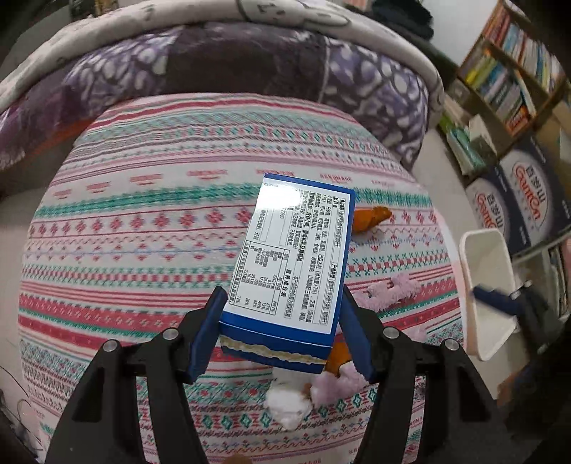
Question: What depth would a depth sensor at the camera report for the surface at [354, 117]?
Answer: 14.0 in

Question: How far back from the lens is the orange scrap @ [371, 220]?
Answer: 8.2 in

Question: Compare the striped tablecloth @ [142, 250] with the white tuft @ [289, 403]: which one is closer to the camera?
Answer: the white tuft

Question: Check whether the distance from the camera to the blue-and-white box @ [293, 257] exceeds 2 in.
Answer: yes

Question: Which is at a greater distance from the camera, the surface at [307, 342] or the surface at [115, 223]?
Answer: the surface at [115, 223]

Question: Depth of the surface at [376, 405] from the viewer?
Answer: 1.8 in

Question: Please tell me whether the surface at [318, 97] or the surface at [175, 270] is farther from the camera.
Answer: the surface at [318, 97]

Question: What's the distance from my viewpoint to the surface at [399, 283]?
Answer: 7.8 in

